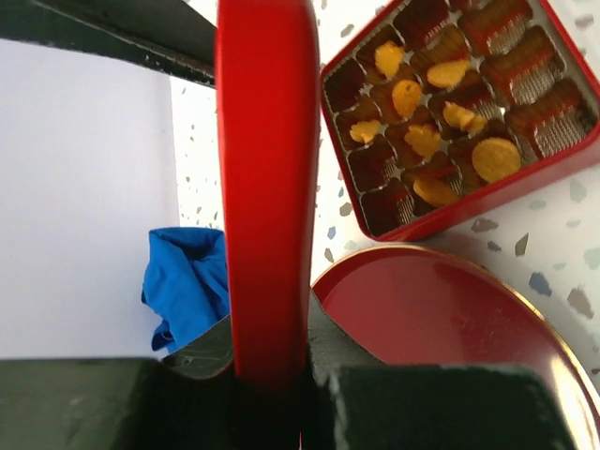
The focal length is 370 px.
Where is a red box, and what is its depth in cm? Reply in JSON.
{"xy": [530, 83], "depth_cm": 27.0}
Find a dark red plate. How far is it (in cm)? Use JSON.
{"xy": [417, 305], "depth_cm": 33.5}
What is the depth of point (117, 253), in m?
0.632
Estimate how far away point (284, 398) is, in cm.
6.5
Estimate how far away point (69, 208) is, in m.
0.595
